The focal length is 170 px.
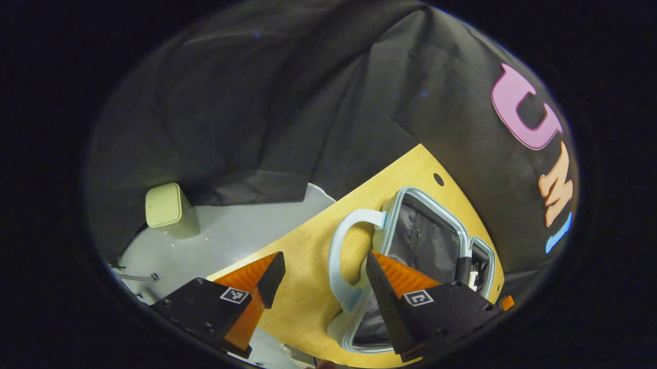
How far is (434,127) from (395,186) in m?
0.366

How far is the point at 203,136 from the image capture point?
38.1 cm

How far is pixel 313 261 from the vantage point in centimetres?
19.0

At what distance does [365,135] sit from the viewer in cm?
68.8

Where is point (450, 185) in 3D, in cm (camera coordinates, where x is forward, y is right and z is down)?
(48.5, 44.0, 0.2)

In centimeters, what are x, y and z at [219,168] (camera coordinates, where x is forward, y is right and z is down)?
(54.9, -42.9, -7.2)

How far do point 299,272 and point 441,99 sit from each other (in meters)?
0.662

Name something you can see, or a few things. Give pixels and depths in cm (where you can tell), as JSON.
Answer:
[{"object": "small pale bin", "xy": [171, 211]}, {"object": "grey floor", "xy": [231, 247], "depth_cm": 70.4}]

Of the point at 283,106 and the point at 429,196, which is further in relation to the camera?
the point at 283,106

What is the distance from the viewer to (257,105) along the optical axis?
418 mm

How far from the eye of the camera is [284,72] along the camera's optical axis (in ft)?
1.190

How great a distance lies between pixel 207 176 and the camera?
54.2cm

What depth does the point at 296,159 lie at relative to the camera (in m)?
0.738

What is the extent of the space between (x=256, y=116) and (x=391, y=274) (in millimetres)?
557

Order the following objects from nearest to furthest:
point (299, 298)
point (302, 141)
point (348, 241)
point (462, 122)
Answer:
point (299, 298) → point (348, 241) → point (462, 122) → point (302, 141)

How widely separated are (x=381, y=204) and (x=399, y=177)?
0.400 ft

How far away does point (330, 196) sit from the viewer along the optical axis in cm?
111.0

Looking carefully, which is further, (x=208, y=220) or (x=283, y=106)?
(x=208, y=220)
